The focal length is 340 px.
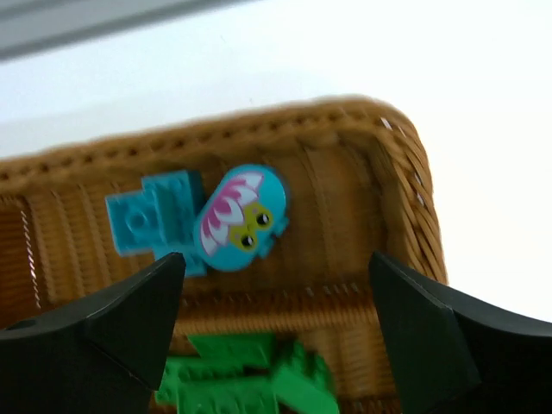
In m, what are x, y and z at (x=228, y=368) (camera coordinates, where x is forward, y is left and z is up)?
(0.213, 0.034, -0.100)

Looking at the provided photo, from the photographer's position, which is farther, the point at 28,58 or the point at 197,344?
the point at 28,58

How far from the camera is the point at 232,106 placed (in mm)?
228

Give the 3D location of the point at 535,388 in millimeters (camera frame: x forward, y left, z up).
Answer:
(57, -43, -30)

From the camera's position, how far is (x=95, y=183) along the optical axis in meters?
0.23

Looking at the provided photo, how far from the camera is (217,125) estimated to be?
0.17m

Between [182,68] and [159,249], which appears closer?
[159,249]

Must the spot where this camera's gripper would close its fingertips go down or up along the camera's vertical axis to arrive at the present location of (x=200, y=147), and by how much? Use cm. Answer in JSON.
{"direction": "up", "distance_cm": 5.4}

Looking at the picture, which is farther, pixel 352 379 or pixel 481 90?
pixel 352 379

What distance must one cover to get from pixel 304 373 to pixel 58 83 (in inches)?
10.34

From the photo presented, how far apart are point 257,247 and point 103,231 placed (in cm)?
12.4

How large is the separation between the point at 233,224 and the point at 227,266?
0.079 ft

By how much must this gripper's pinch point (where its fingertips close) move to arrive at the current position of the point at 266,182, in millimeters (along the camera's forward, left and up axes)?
(41, 6, 38)

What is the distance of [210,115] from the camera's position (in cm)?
23.1

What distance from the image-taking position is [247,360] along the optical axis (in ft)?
0.69

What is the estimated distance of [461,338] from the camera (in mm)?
76

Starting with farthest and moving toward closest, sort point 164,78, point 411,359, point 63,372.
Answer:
1. point 164,78
2. point 411,359
3. point 63,372

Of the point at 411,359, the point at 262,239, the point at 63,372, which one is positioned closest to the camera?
the point at 63,372

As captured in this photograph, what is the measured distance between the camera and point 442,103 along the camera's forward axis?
0.21 m

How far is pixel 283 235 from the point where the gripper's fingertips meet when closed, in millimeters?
73

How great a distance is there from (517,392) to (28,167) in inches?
9.01

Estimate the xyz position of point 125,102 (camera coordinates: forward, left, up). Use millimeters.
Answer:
(238, 111, 77)

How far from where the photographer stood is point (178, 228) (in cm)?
19.8

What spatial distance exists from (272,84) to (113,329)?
0.18 meters

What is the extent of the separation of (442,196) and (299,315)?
117mm

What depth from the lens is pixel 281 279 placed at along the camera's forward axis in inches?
8.82

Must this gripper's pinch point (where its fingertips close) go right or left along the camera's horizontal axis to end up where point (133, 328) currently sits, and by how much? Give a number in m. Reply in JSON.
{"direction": "left", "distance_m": 0.040}
